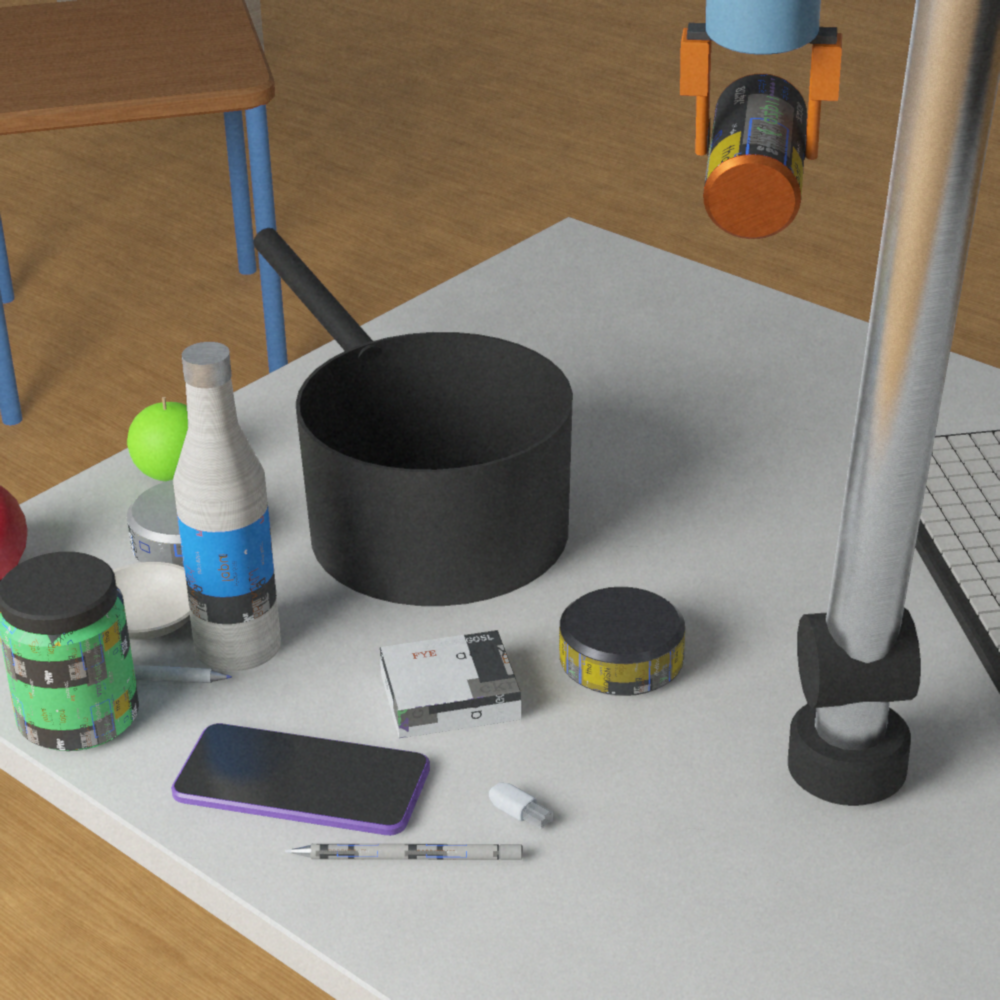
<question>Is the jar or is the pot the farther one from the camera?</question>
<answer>pot</answer>
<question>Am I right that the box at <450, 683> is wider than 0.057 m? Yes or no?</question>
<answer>Yes</answer>
